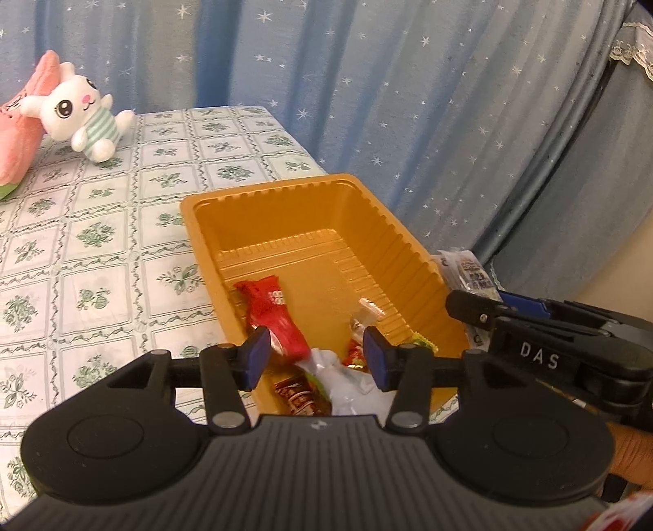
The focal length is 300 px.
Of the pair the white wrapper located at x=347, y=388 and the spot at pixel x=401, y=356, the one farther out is the white wrapper located at x=347, y=388.
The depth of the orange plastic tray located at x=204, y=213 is 28.2 cm.
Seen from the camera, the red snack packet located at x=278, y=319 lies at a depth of 23.7 cm.
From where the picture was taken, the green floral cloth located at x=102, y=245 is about 27.8 cm away.
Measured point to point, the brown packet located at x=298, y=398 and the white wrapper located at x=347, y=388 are 4.6 cm apart.
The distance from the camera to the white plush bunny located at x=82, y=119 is 30.8 cm.
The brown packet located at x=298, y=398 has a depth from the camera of 21.6 cm.
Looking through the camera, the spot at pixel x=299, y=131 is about 77.3 cm away.
